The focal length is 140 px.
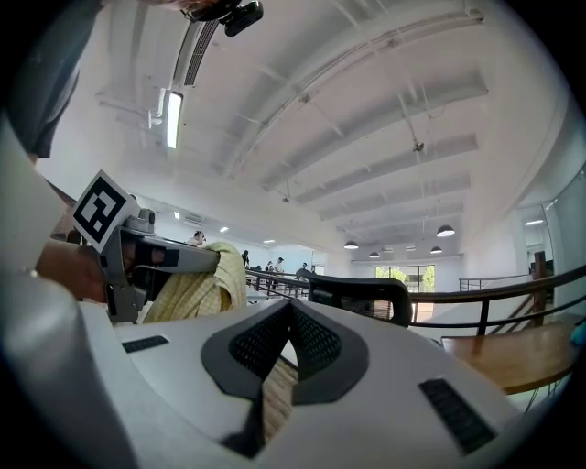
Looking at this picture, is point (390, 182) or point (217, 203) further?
point (217, 203)

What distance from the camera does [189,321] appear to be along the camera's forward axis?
0.060m

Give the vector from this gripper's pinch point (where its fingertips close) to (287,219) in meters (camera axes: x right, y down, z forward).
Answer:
(-0.180, -0.474, 4.387)

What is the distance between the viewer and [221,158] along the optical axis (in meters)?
2.792

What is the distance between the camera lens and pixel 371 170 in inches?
113.17

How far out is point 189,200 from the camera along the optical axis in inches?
122.12

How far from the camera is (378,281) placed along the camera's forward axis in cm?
23.2

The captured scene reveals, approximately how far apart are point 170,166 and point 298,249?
502.2 cm

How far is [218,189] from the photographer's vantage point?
346.5 cm

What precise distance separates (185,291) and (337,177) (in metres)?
3.758

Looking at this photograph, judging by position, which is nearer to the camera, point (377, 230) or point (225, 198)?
point (225, 198)

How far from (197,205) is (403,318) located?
4.204 m

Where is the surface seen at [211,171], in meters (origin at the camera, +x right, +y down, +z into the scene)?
(-2.211, -1.621, 3.211)

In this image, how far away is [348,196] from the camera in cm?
389.1

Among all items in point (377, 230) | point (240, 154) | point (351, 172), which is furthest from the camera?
point (377, 230)

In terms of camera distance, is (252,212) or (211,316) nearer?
(211,316)

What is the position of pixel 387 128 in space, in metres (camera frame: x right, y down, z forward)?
(1.650, -1.818, 1.807)

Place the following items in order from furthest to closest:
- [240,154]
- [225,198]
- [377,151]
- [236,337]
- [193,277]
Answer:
[225,198]
[240,154]
[377,151]
[193,277]
[236,337]

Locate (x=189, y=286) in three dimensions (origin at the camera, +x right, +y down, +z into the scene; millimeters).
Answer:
(-134, 69, 146)

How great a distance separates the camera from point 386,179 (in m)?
2.957

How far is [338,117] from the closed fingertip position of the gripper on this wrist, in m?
2.751

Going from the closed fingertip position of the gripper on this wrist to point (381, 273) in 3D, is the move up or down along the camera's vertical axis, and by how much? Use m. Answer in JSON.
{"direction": "down", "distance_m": 1.712}

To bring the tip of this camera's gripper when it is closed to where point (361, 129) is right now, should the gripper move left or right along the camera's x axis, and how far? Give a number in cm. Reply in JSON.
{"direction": "right", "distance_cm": 120.2}

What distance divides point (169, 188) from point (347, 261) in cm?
694.3

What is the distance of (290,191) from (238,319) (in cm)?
423.2

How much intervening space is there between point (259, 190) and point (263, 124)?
2.200 metres

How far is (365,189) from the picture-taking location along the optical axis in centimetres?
345.9
